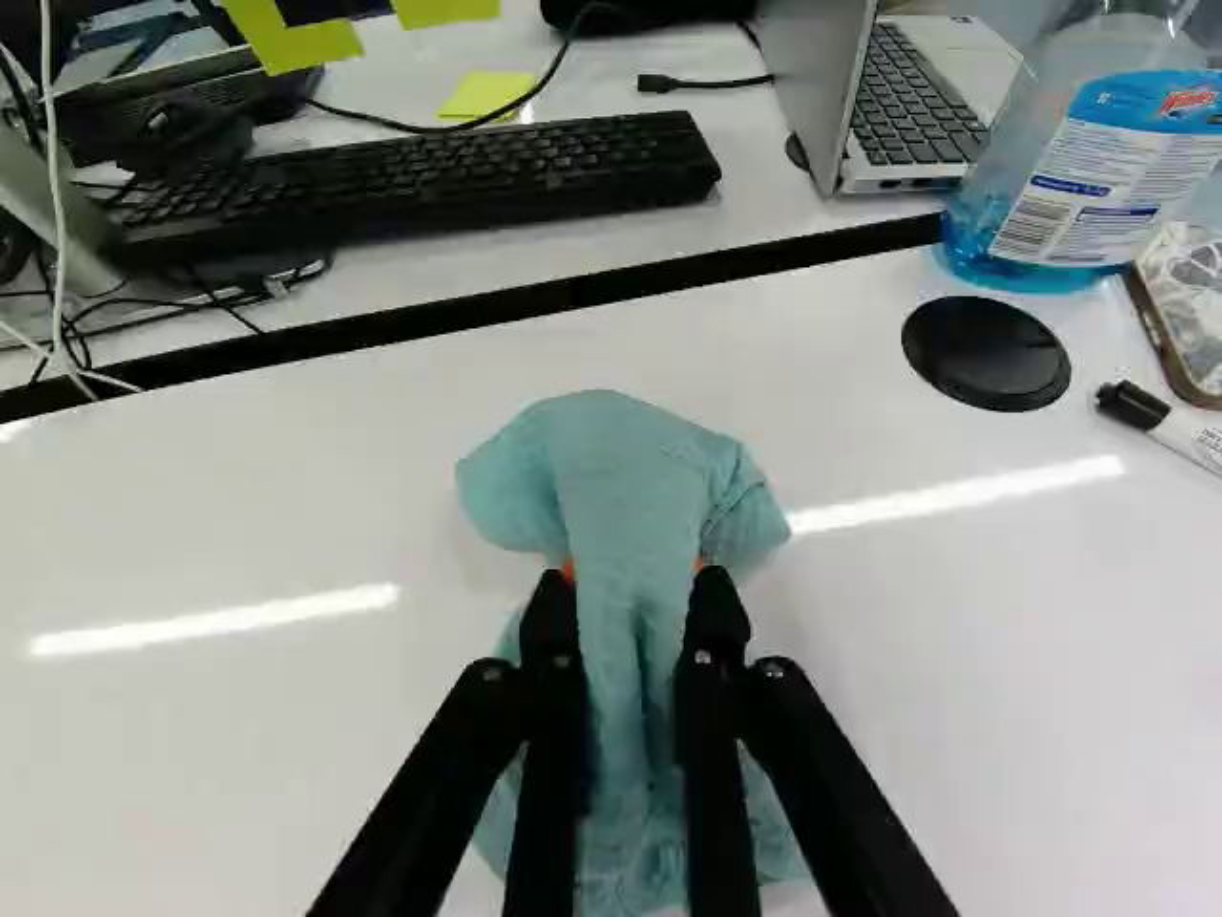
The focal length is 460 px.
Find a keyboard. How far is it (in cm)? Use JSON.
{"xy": [524, 172], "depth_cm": 32.1}
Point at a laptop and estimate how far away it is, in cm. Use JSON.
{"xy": [892, 100], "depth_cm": 35.9}
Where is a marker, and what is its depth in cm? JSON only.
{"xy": [1127, 402], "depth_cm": 22.1}
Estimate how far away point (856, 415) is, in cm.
24.3
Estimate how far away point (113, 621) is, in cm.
20.7
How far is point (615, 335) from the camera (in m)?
0.283
